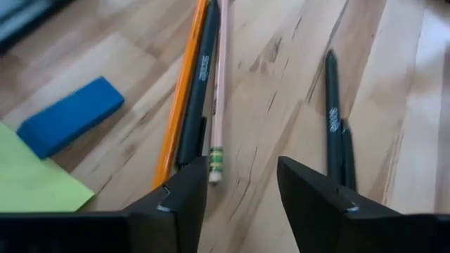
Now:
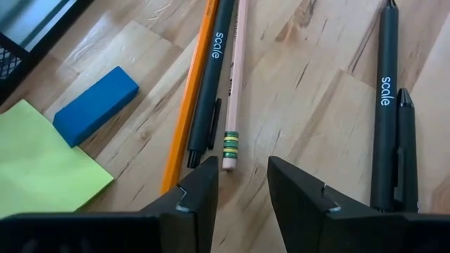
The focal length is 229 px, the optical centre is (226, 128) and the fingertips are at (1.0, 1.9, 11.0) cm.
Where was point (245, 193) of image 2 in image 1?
[229, 205]
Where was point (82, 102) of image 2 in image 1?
[60, 110]
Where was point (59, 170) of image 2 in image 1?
[27, 184]
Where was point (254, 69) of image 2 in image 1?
[233, 93]
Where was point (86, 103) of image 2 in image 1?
[65, 112]
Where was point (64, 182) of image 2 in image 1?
[34, 198]
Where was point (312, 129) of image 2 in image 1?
[282, 147]
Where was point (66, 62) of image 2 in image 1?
[34, 66]
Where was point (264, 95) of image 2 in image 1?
[242, 116]
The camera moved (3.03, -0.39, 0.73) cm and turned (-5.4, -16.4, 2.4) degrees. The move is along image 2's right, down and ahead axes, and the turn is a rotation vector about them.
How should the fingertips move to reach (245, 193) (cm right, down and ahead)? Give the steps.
Match in image 1: (229, 205)
Lens distortion: small
With the camera's turn undone = (229, 205) rotated by (5.4, 16.4, -2.4) degrees = (299, 183)
Parallax in x = 299 - 245 = 54 px
Pixels from centre = 299 - 226 = 73 px
Depth = (focal length × move right - pixels from centre × move ahead) / parallax = (229 × 3.03 - 73 × 0.73) / 54 = (693.87 - 53.29) / 54 = 640.58 / 54 = 11.9 cm
Right of the camera = (x - centre x) × depth / focal length = (245 - 226) × 11.9 / 229 = 1.0 cm
Down from the camera = (y - centre y) × depth / focal length = (193 - 128) × 11.9 / 229 = 3.4 cm
From the fingertips = (right, down, depth) - fingertips = (1.0, 3.4, 11.9) - (1.0, 1.9, 11.0) = (0.0, 1.5, 0.9) cm
Would closing now pinch that exact spot? maybe
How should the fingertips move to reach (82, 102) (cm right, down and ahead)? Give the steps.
Match in image 1: (60, 110)
Lens distortion: small
With the camera's turn undone = (60, 110) rotated by (5.4, 16.4, -2.4) degrees = (143, 97)
Parallax in x = 143 - 82 = 61 px
Pixels from centre = 143 - 226 = -83 px
Depth = (focal length × move right - pixels from centre × move ahead) / parallax = (229 × 3.03 - (-83) × 0.73) / 61 = (693.87 - (-60.59)) / 61 = 754.46 / 61 = 12.4 cm
Right of the camera = (x - centre x) × depth / focal length = (82 - 226) × 12.4 / 229 = -7.8 cm
Down from the camera = (y - centre y) × depth / focal length = (102 - 128) × 12.4 / 229 = -1.4 cm
From the fingertips = (right, down, depth) - fingertips = (-7.8, -1.4, 12.4) - (1.0, 1.9, 11.0) = (-8.8, -3.3, 1.4) cm
Would closing now pinch that exact spot? no
